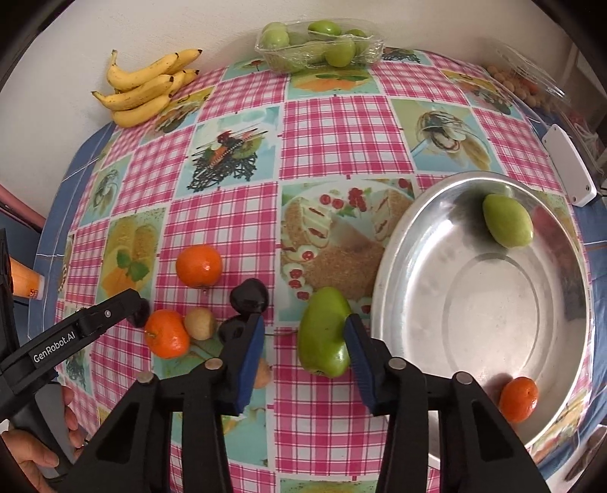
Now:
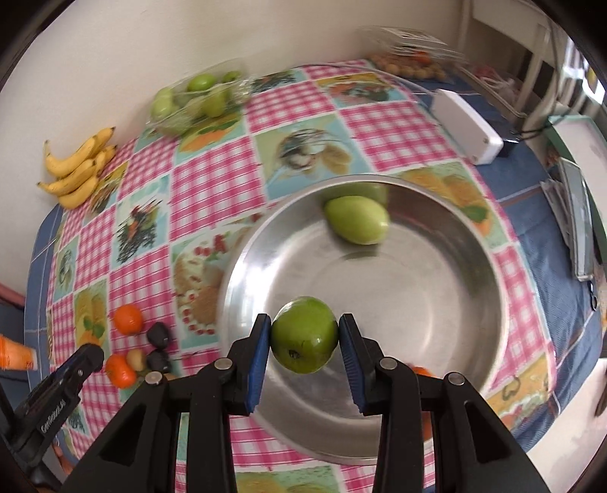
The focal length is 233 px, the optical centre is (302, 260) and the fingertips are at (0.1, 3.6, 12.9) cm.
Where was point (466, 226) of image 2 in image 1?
[576, 260]
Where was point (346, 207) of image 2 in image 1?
[507, 207]
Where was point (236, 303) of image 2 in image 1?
[395, 276]
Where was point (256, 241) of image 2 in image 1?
[425, 209]
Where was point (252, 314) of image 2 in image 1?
[403, 292]
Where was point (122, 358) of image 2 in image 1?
[177, 319]
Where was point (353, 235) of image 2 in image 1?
[504, 236]
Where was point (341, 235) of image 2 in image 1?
[490, 232]
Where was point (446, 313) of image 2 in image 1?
[546, 332]
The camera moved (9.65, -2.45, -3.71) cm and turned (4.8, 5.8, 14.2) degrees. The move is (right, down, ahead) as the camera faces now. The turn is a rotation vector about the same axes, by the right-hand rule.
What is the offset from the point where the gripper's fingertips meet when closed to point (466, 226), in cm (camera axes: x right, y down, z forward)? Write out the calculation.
Match in image 1: (576, 260)
Lens distortion: too large to triangulate
Depth ≈ 15.9 cm
Right of the camera ≈ 13.8 cm
Down from the camera ≈ -2.8 cm
From the fingertips = (right, down, depth) − fingertips = (13.8, -2.8, 15.9) − (0.1, 3.6, 12.9) = (13.7, -6.4, 3.0) cm
Between the fingers? no
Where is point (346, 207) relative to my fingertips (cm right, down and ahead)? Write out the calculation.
Match in image 1: (507, 207)
Lens distortion: too large to triangulate
Depth ≈ 17.8 cm
Right of the camera ≈ 3.4 cm
Down from the camera ≈ -4.2 cm
From the fingertips = (right, down, depth) − fingertips = (3.4, -4.2, 17.8) − (0.1, 3.6, 12.9) = (3.3, -7.8, 4.9) cm
Between the fingers? no
